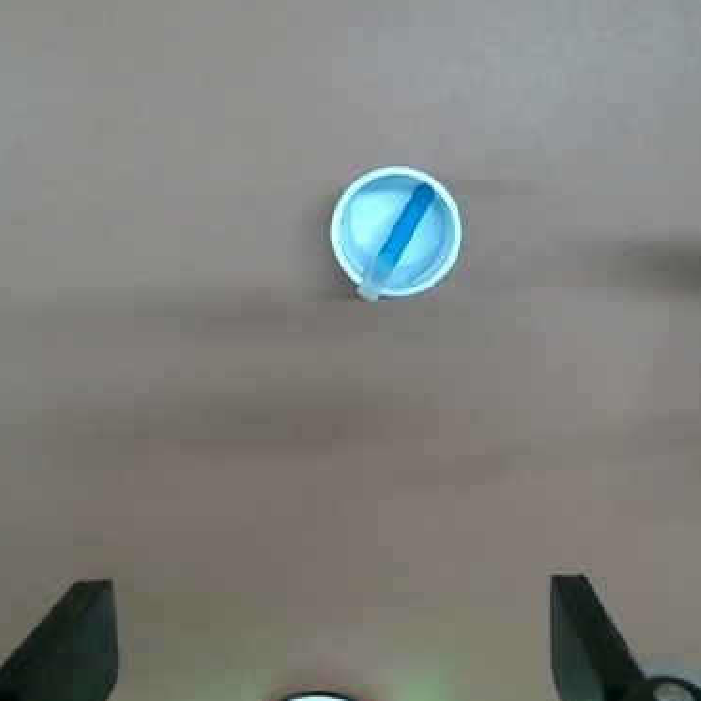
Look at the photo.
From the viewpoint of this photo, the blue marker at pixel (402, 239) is 54.6 cm away.
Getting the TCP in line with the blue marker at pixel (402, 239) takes 2.9 cm to the right and 7.4 cm up.
